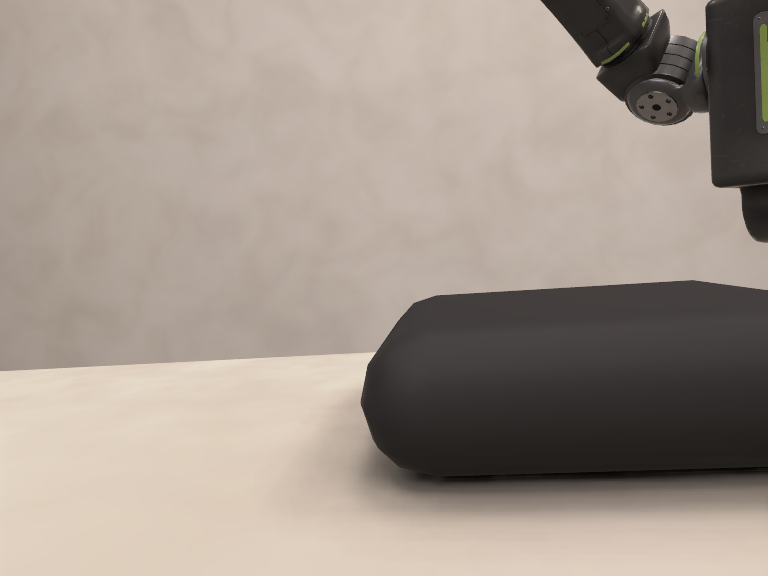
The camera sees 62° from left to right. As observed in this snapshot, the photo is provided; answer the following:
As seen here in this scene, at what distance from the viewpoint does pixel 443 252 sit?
3725 mm

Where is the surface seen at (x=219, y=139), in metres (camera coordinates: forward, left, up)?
(3.816, 0.978, 0.883)

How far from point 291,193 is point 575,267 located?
5.584ft

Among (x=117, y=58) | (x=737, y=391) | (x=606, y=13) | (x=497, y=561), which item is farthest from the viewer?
(x=117, y=58)

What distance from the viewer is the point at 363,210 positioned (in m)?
3.757

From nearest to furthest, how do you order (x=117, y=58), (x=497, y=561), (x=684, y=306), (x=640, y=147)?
(x=497, y=561) → (x=684, y=306) → (x=640, y=147) → (x=117, y=58)

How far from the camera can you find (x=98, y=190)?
3.912 meters

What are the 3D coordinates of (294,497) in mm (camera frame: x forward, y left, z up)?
(202, 28, -66)

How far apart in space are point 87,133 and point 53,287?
97.2cm

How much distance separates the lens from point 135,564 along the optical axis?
0.163 metres

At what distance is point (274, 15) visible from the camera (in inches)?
147.13

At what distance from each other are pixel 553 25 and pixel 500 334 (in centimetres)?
380.6

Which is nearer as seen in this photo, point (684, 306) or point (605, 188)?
point (684, 306)

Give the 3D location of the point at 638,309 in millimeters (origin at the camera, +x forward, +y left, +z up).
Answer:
(215, -85, -7)

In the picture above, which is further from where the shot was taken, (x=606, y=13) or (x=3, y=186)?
(x=3, y=186)

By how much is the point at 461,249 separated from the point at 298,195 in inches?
39.76

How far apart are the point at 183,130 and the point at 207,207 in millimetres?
479

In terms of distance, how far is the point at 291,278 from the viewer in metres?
3.825

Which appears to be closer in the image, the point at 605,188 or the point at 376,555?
the point at 376,555

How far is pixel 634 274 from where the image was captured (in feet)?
11.894

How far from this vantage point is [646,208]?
3596mm

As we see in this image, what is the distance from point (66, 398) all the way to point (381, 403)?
0.269 m

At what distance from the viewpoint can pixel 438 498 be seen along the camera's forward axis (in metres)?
0.193
